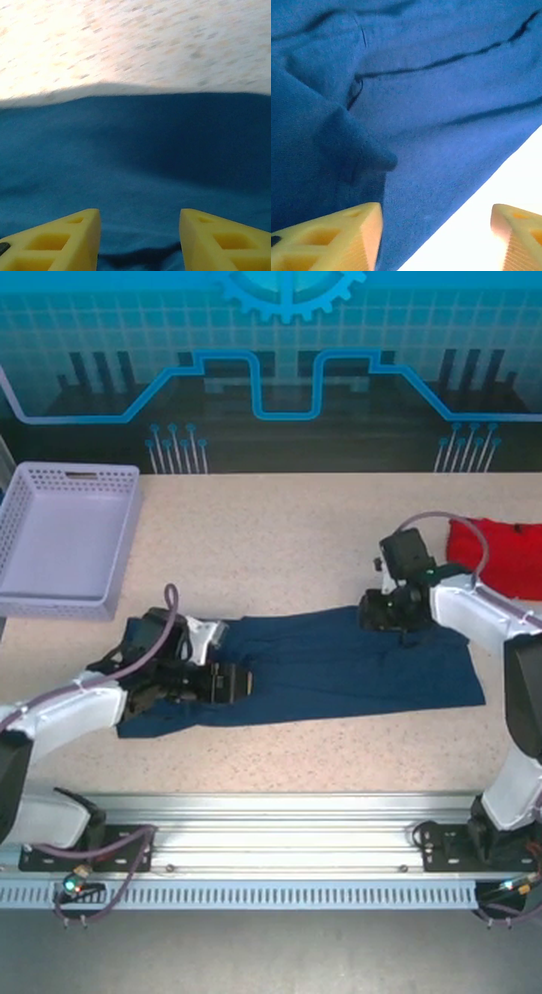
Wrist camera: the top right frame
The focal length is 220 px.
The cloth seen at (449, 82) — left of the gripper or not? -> no
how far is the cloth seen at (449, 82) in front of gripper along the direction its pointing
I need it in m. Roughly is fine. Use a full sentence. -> Projected onto the approach axis, the distance from the fingertips to the cloth seen at (449, 82) comes to 0.12 m.
